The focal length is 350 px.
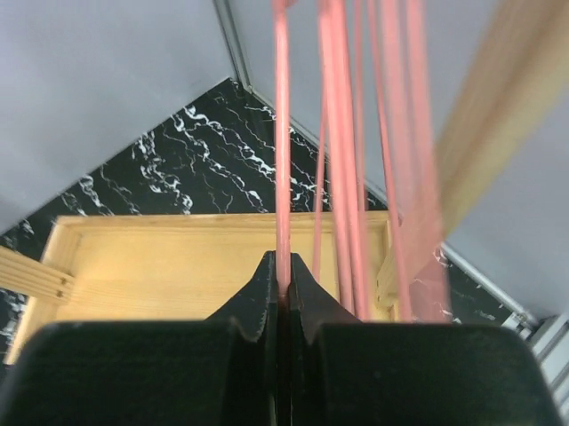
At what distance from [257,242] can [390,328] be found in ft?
1.816

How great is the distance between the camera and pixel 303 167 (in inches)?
25.37

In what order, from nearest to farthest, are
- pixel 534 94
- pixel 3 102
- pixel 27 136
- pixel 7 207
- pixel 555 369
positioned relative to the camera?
pixel 534 94 → pixel 555 369 → pixel 3 102 → pixel 27 136 → pixel 7 207

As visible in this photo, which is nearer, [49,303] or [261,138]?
[49,303]

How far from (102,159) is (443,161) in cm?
68.6

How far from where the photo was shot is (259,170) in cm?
65.4

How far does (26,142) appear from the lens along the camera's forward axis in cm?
58.1

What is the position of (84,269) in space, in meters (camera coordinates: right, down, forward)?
(-0.353, 0.091, 0.597)

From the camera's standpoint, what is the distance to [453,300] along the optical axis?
507 millimetres

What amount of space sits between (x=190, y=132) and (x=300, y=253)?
35.7cm

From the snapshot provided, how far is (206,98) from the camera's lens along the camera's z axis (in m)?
0.754

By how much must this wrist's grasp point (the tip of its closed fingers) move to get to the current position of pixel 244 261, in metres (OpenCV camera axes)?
(-0.070, 0.054, 0.421)

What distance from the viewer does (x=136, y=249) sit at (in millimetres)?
604

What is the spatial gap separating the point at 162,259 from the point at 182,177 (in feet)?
0.549

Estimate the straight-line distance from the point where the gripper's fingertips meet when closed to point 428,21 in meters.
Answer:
0.313

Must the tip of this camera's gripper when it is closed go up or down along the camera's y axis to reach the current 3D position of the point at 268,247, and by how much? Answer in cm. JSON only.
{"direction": "down", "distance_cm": 3.1}

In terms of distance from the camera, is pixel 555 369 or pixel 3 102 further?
pixel 3 102

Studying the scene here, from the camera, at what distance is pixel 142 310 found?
0.554m

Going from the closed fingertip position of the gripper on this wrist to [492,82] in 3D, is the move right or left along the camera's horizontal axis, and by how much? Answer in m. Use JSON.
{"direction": "right", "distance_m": 0.092}

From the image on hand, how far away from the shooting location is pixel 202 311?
54.1cm

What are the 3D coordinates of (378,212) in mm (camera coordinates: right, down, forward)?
(144, -7, 554)

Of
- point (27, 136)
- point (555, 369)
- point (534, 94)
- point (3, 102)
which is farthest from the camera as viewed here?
point (27, 136)

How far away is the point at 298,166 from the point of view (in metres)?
0.647

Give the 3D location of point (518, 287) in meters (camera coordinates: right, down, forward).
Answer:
(0.331, 0.101, 0.495)

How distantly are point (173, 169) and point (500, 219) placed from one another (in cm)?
55.9

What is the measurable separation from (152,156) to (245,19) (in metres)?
0.316
